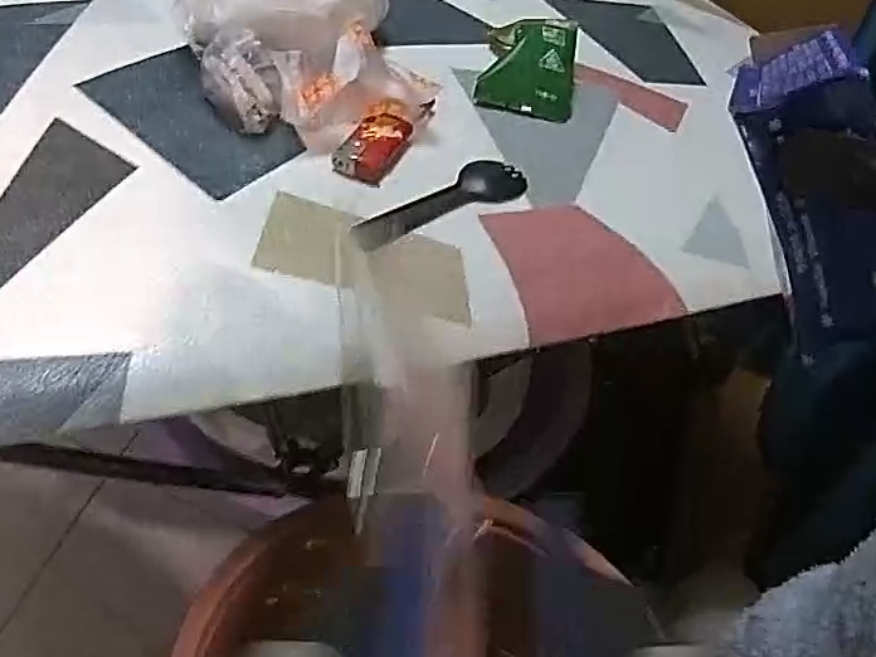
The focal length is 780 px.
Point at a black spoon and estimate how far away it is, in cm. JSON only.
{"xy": [448, 205], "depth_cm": 34.4}
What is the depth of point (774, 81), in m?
0.194
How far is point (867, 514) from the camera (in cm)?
67.1
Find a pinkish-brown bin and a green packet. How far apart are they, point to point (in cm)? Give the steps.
Pinkish-brown bin: at (258, 613), depth ≈ 38.7 cm
Green packet: at (526, 73), depth ≈ 41.9 cm
Offset in the image plane ≈ 33.1 cm
Depth offset = 41.9 - 38.7 = 3.2 cm
Distance = √(offset in the image plane² + depth offset²) = √(33.1² + 3.2²) = 33.3 cm
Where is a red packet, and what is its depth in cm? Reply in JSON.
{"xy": [374, 142], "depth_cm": 35.2}
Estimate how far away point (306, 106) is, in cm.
34.3
